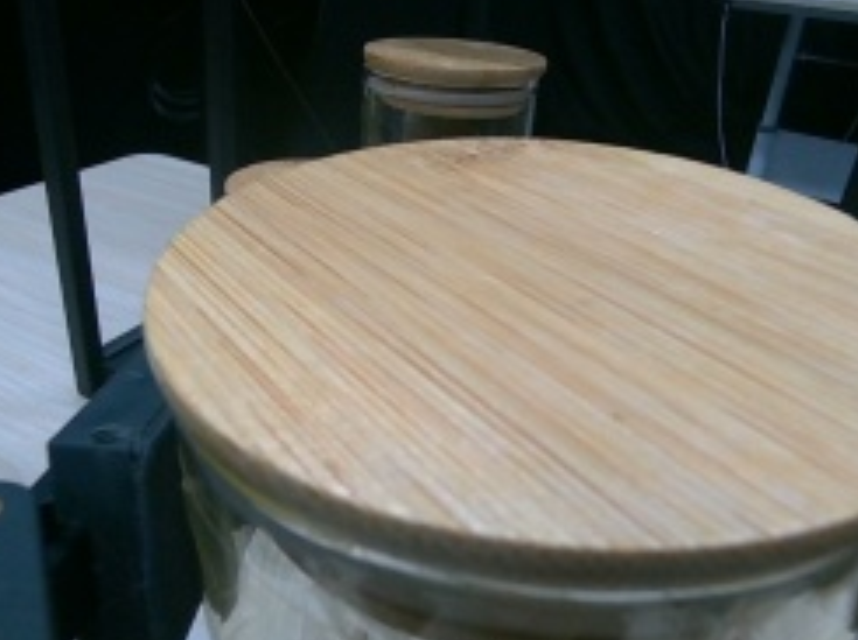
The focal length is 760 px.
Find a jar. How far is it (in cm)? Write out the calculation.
Position in the image: (450, 85)
Endpoints: (365, 92), (534, 92)
Apparent size = 534 - 365 = 169 px
Physical size ≈ 6.0 cm
Distance = focal length · physical size / apparent size = 760 · 6.0 / 169 = 27.0 cm
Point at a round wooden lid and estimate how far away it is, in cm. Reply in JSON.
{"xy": [548, 361], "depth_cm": 6.3}
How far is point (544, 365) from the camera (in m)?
0.06
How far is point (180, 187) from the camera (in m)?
0.61
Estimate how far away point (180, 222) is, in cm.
54.9
